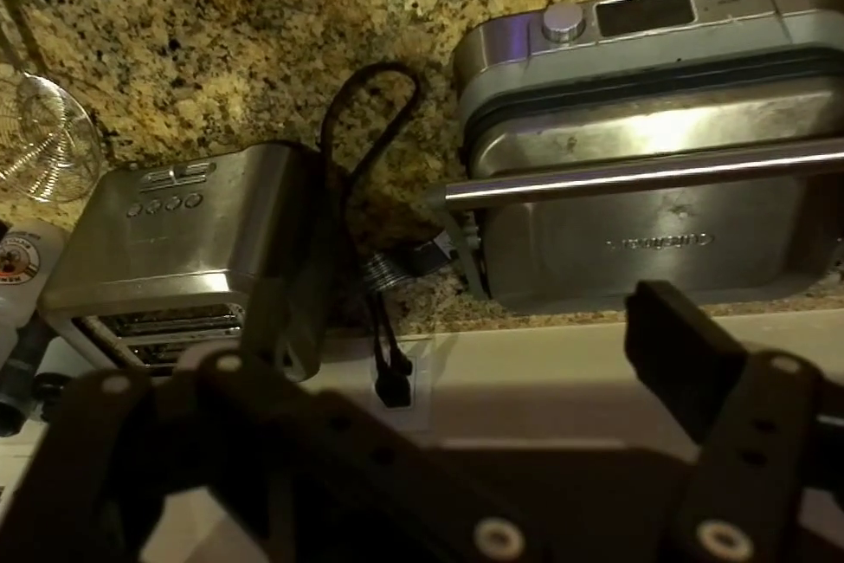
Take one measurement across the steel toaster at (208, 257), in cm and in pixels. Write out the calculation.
Physical size: about 29.3 cm
Endpoints: (64, 251), (337, 263)
Size in the image = sqrt((337 - 64)^2 + (263 - 251)^2) = 273 px
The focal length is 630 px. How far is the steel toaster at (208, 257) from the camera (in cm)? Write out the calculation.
Depth = focal length * physical size / size in the image = 630 * 29.3 / 273 = 67.6 cm
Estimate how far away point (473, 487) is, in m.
0.076
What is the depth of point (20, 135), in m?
0.733
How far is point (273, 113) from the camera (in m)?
0.668
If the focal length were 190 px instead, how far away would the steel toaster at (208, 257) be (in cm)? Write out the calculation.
Depth = focal length * physical size / size in the image = 190 * 29.3 / 273 = 20.4 cm
